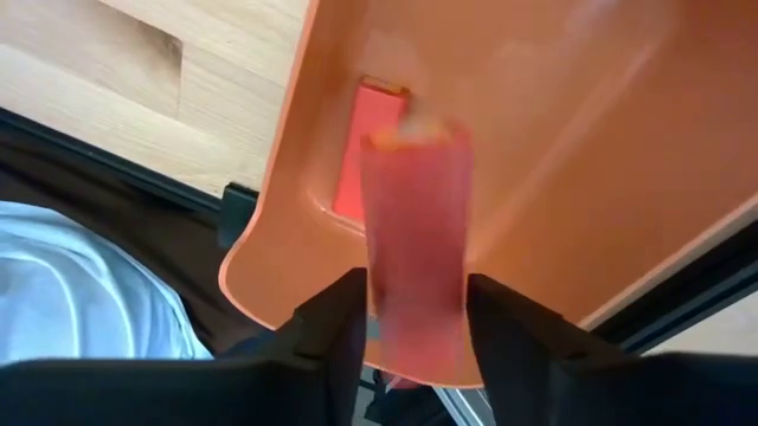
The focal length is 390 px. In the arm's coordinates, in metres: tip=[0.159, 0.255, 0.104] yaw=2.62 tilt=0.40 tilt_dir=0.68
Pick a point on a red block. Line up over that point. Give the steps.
Red block: at (413, 237)
Where the gripper would land: (418, 281)
Error right in the picture ~ -0.002 m
Error up in the picture ~ 0.018 m
Picture right, in the arm's axes = (cos(yaw), sin(yaw)) = (cos(2.62), sin(2.62)) = (-0.867, 0.498)
Picture up, in the arm's axes = (-sin(yaw), cos(yaw)) = (-0.498, -0.867)
Move = error right * picture right + error up * picture up = -0.002 * (-0.867, 0.498) + 0.018 * (-0.498, -0.867) = (-0.007, -0.017) m
New position = tip + move = (0.159, 0.255) + (-0.007, -0.017) = (0.152, 0.238) m
Length of the move = sqrt((-0.007)**2 + (-0.017)**2) = 0.018 m
Lined up already (within 0.02 m)? 0.018 < 0.02, so yes
